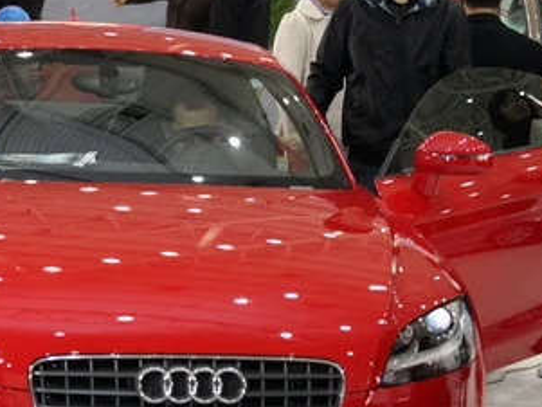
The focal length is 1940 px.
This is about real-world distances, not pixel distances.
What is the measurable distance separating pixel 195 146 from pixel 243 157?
13 centimetres

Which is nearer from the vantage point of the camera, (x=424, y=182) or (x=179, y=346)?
(x=179, y=346)

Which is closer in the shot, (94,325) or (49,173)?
(94,325)

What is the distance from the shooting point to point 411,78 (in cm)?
670

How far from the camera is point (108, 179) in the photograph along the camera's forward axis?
16.6ft

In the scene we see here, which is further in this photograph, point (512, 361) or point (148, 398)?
point (512, 361)

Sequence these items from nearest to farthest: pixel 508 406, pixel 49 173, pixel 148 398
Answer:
1. pixel 148 398
2. pixel 49 173
3. pixel 508 406

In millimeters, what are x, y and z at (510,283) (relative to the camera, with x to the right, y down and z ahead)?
(705, 236, 5689)

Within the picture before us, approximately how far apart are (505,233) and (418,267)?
114 cm

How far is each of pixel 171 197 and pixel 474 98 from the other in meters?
1.51

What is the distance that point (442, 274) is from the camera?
459 cm

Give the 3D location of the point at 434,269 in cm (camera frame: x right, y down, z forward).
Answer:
(39, 16, 461)

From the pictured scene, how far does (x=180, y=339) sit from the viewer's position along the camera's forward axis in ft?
13.3

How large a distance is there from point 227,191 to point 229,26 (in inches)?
223

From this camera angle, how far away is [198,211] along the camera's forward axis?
15.6 ft

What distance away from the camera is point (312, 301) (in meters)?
4.26

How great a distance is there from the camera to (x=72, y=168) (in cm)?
510

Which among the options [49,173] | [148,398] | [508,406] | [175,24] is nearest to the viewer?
[148,398]

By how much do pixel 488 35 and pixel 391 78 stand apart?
550mm

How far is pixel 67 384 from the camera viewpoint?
4.02 metres

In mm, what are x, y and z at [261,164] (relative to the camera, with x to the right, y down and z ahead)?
(-24, -104, 5231)

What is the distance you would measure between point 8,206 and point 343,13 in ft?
7.89

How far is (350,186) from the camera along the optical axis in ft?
17.2
